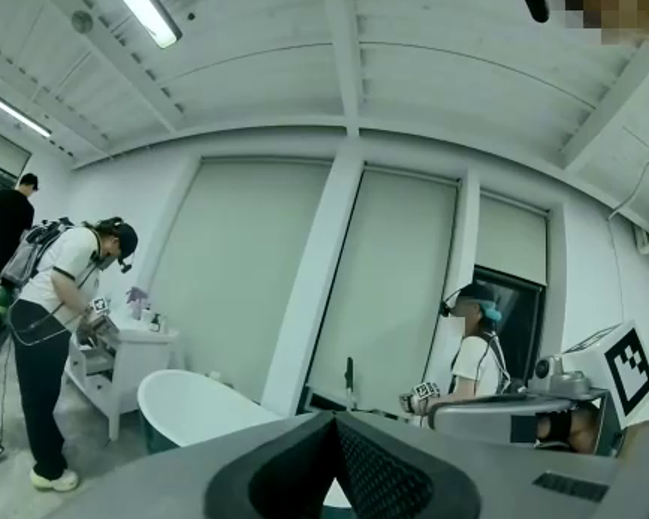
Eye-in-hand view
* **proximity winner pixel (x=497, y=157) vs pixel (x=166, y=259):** pixel (x=497, y=157)
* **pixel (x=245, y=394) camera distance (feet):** 4.8
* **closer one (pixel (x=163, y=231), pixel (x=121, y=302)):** pixel (x=121, y=302)
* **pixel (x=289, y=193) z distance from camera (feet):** 6.5
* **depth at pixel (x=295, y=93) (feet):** 5.7
